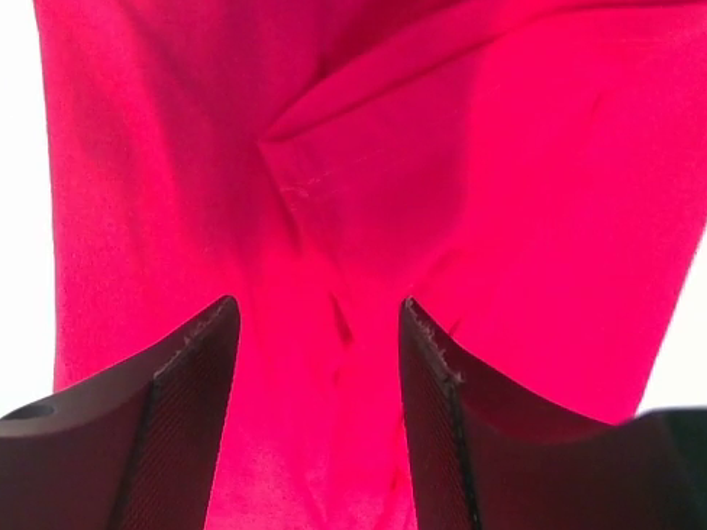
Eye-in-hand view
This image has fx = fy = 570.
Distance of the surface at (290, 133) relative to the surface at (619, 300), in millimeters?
~139 millimeters
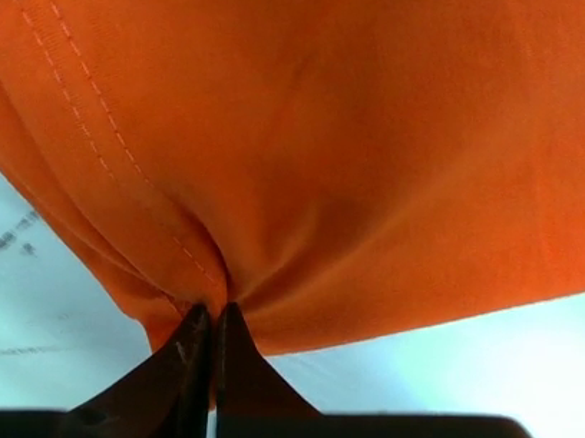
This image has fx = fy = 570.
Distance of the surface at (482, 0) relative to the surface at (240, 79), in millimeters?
~45 millimeters
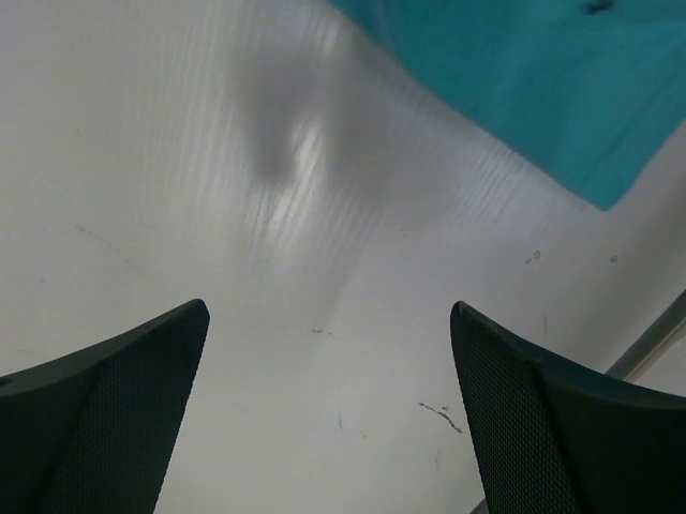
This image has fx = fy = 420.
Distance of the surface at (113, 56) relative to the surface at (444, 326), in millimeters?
~203 millimeters
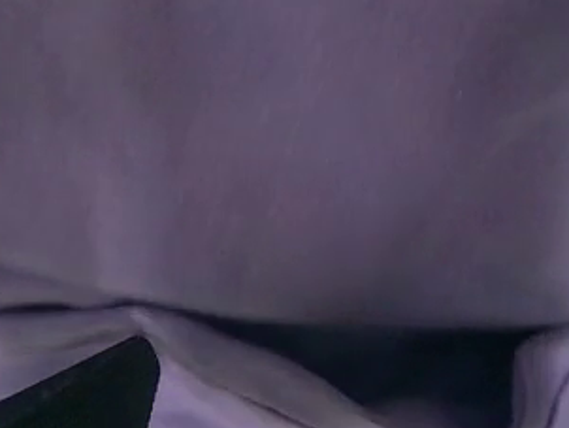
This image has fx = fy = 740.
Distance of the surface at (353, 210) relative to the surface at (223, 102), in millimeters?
~33 millimeters
